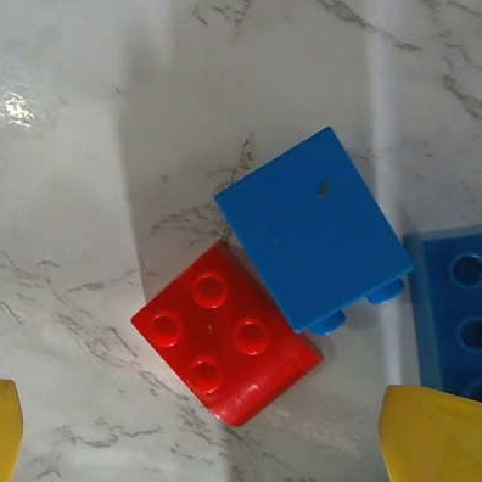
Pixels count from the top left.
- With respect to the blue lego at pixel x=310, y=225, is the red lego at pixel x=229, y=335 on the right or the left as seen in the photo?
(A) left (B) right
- (A)
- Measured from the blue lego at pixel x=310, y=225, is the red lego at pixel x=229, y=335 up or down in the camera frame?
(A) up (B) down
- (B)
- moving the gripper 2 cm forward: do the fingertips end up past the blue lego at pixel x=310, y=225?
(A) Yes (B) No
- (B)
